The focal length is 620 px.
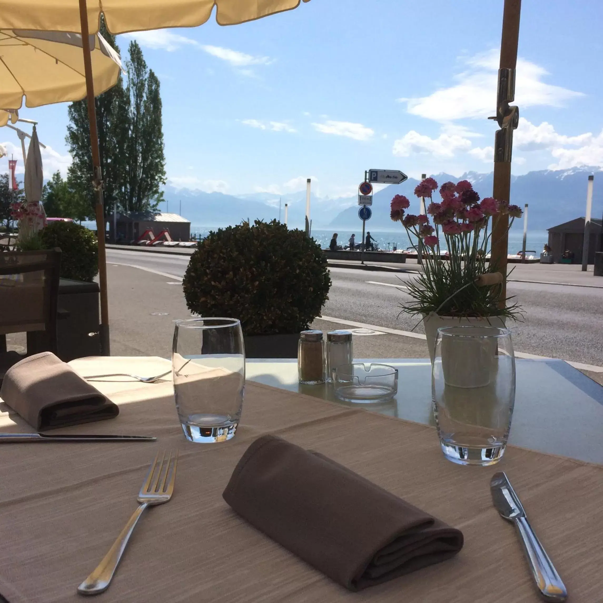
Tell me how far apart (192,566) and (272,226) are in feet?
11.0

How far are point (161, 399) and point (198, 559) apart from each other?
0.78 m

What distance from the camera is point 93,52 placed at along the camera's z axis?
4.96m

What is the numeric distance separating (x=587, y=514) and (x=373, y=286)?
1272cm

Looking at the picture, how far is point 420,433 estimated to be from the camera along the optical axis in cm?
122

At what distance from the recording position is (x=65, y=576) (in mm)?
709

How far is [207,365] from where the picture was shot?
1131 millimetres

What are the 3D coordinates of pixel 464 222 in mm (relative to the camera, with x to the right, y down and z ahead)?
(443, -214, 1690)

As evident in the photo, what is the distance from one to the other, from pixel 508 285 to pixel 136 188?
35.3m

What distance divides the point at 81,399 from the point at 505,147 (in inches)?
63.5

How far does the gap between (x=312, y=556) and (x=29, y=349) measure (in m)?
2.63

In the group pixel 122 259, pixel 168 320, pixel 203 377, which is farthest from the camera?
pixel 122 259

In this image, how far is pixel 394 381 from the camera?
1575 millimetres

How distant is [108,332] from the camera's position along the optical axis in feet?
13.5

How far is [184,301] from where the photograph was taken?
11.3 metres

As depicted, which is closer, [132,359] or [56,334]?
[132,359]

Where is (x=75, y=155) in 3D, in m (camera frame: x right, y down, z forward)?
(-15.15, -9.77, 41.72)

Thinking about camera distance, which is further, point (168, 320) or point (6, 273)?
point (168, 320)

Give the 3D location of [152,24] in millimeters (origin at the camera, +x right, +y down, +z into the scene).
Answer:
(-912, -1698, 3816)

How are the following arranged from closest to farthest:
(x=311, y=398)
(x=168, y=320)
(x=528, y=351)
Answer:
(x=311, y=398)
(x=528, y=351)
(x=168, y=320)

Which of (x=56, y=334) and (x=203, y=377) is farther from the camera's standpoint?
(x=56, y=334)

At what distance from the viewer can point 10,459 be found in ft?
3.62

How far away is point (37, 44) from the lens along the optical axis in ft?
17.2
